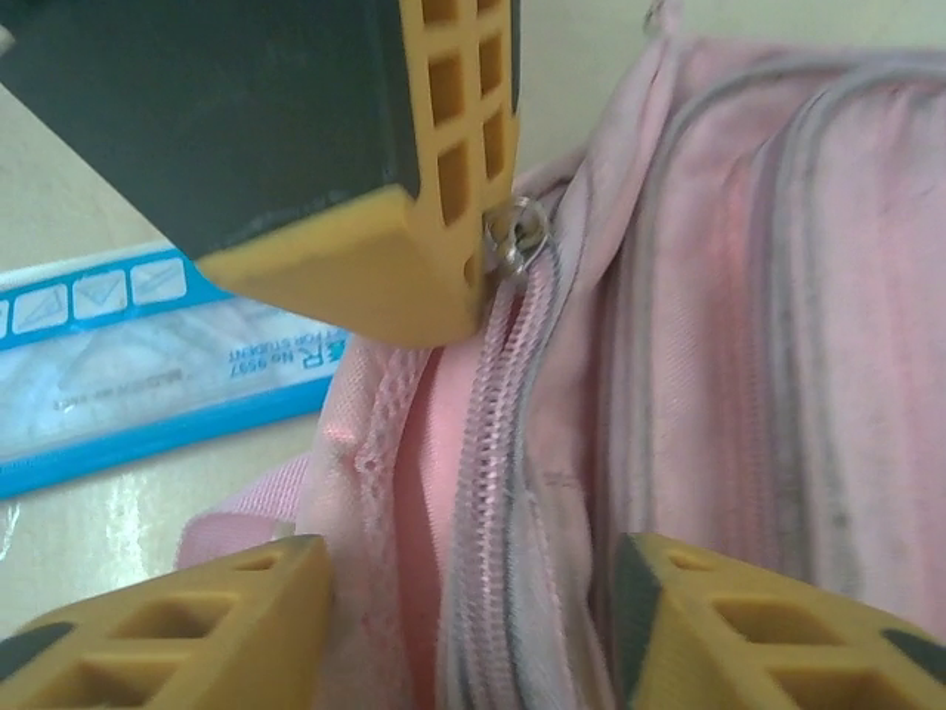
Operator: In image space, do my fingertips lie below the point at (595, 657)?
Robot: no
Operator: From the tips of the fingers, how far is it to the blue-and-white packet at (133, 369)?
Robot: ~0.163 m
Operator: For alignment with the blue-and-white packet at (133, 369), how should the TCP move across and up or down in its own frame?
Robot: left 0.120 m, down 0.024 m
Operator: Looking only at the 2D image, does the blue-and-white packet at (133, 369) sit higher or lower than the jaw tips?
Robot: higher
